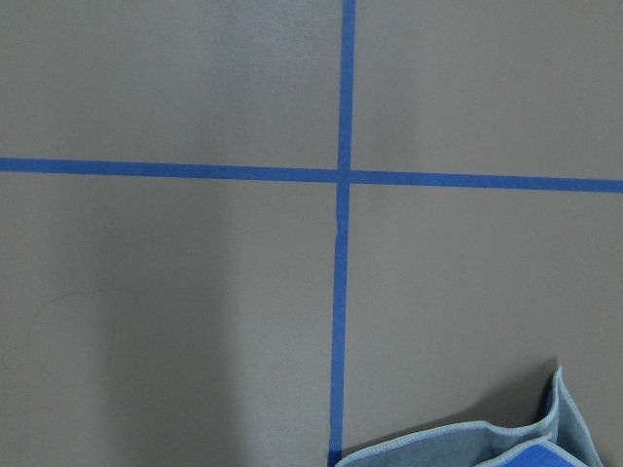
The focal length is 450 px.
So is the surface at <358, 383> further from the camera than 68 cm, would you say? No
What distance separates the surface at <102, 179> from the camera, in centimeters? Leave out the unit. 33.4
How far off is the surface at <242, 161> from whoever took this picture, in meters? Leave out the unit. 0.340
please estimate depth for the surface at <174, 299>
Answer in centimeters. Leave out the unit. 33.7
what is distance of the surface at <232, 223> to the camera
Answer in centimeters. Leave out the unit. 33.9
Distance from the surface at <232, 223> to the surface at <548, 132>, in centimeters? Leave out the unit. 25.7
